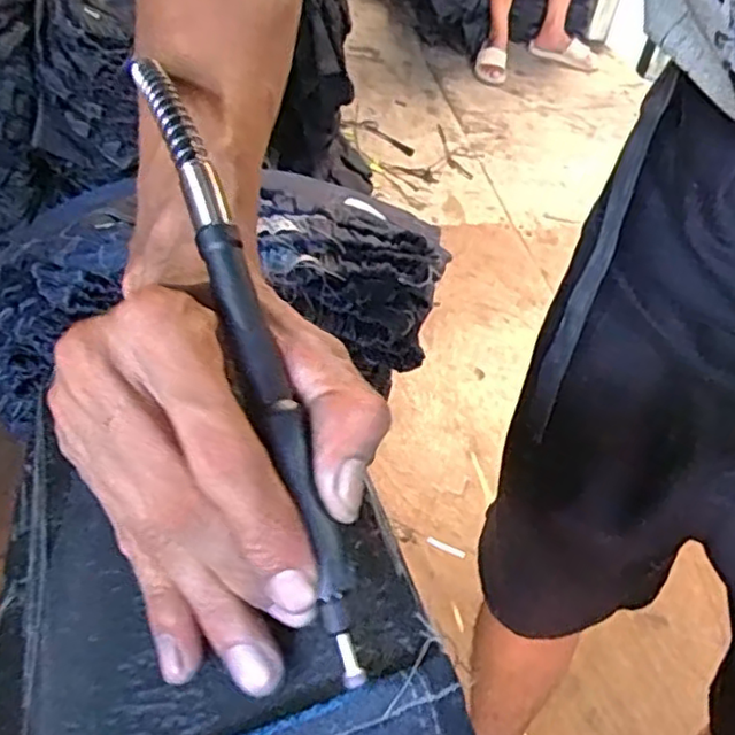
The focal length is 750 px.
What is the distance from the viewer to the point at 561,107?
274.9cm

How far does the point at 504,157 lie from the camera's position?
2440 mm

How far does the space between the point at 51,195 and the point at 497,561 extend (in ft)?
3.700

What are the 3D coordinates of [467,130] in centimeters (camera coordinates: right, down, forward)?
(34.6, -81.8, 257.5)

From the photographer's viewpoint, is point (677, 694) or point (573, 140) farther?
point (573, 140)

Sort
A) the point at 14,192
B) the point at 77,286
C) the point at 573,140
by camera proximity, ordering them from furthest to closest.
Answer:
the point at 573,140
the point at 14,192
the point at 77,286

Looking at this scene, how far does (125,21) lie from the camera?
1.313 metres

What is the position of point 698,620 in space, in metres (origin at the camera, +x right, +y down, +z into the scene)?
(0.554, 0.423, 1.249)

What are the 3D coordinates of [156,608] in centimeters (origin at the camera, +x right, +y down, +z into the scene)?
(-6.4, 7.3, 22.6)

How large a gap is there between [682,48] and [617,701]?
1.101 m

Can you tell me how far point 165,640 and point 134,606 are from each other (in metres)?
0.025

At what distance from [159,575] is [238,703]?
0.146 ft

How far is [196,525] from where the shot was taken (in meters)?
0.210

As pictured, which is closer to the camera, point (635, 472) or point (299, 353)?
point (299, 353)

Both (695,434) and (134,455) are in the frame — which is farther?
(695,434)

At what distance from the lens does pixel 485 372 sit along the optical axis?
1.690 m

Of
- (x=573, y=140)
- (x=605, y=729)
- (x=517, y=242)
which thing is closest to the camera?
(x=605, y=729)

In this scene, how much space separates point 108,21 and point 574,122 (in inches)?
70.99

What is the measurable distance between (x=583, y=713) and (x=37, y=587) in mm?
1111

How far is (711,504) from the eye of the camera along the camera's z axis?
476 millimetres

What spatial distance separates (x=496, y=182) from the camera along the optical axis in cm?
232.5

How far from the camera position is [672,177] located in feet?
1.301

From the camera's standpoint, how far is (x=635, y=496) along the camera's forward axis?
0.512 m
